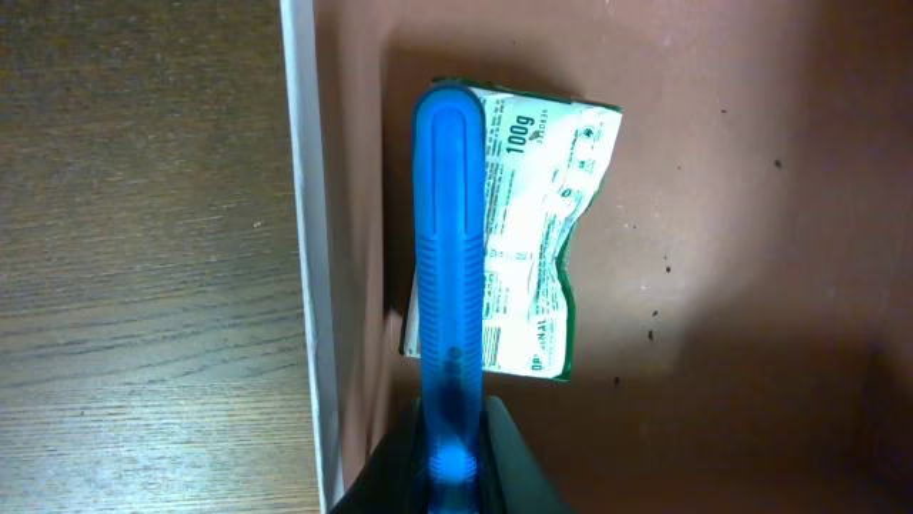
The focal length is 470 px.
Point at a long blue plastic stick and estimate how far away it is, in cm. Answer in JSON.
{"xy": [448, 123], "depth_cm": 6.3}
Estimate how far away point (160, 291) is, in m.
0.171
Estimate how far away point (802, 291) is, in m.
0.173
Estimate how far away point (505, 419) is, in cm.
8.2
